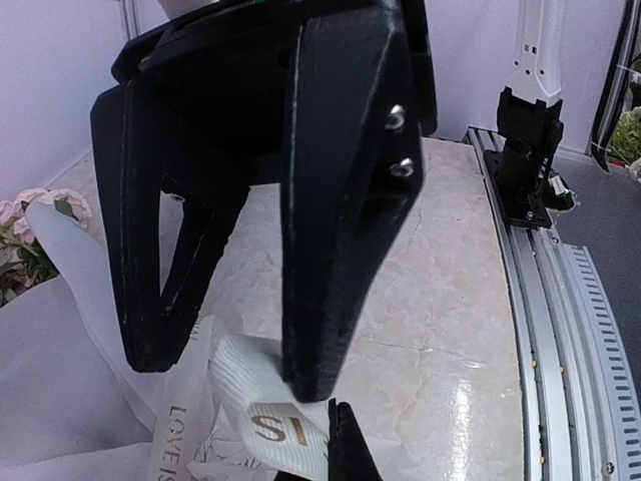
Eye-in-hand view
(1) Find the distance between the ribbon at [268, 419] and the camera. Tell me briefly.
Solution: 7.4 centimetres from the camera.
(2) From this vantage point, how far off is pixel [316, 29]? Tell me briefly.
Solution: Its depth is about 6.2 centimetres.
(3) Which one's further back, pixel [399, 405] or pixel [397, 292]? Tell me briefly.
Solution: Pixel [397, 292] is farther.
